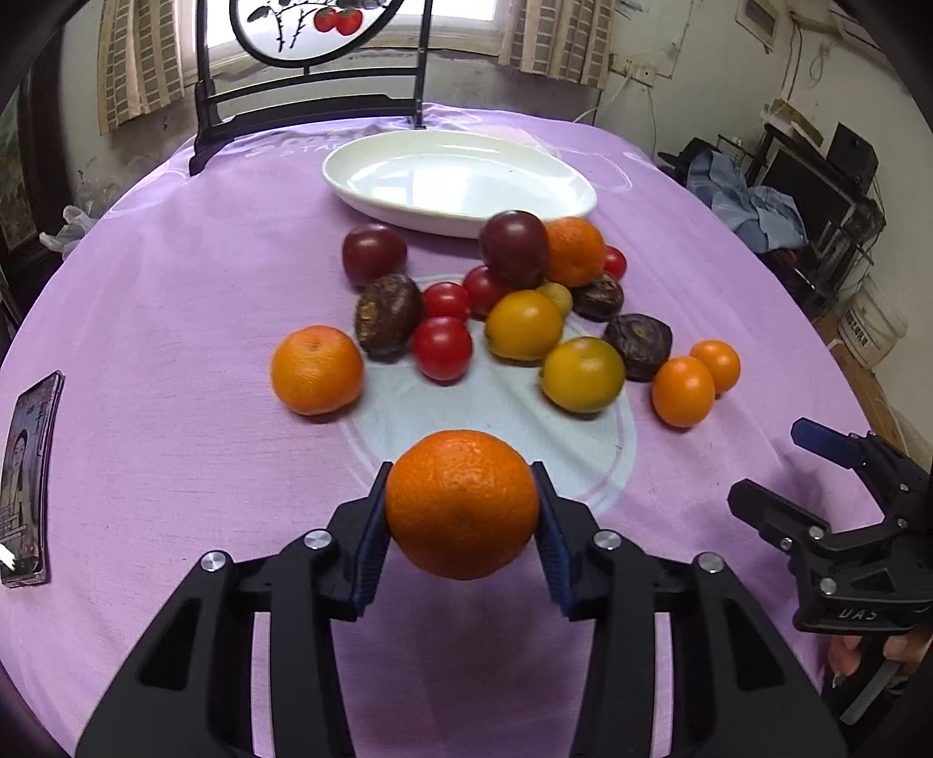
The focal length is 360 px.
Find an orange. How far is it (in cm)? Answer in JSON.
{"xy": [461, 495], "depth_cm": 8.7}
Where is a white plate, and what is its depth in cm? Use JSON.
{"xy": [425, 180], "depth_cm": 31.4}
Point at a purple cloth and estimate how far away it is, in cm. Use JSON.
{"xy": [179, 456], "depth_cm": 13.3}
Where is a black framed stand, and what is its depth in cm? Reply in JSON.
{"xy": [215, 132], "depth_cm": 35.6}
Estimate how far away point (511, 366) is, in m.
0.19
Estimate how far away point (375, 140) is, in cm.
32.1
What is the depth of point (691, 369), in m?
0.16
